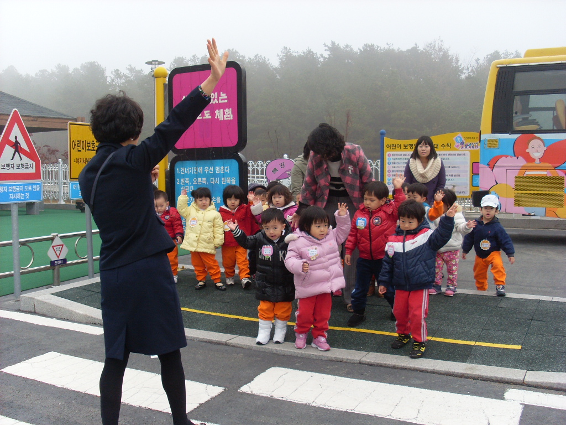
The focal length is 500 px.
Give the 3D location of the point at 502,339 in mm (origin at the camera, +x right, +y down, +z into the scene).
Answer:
(1885, 1091, 4324)

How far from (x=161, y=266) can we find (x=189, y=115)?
2.61 feet

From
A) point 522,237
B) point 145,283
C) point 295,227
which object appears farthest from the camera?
point 522,237

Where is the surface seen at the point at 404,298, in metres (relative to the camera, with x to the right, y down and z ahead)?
(1.02, 0.72, 4.19)

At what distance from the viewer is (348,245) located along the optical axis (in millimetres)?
4895

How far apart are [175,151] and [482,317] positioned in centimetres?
482

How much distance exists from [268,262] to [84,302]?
8.77ft

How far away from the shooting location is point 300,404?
3.33 metres

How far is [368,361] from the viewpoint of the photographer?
404 centimetres

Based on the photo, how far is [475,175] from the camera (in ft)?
33.1

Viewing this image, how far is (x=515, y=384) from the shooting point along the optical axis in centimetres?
356

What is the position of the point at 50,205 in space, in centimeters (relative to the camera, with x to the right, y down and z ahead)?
(-1055, -31, 2283)

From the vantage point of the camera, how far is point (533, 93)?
31.6 feet

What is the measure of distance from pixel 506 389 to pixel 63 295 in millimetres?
5037

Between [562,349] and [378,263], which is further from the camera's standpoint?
[378,263]

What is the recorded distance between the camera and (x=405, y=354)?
4176 mm

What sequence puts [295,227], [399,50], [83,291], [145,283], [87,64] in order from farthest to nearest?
[87,64] > [399,50] > [83,291] > [295,227] > [145,283]

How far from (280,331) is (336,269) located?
0.80m

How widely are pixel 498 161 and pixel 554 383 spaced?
7.26m

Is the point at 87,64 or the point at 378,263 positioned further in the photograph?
the point at 87,64

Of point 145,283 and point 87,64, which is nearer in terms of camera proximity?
point 145,283

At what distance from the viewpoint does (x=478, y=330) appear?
4578mm

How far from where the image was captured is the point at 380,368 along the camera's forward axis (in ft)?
13.0
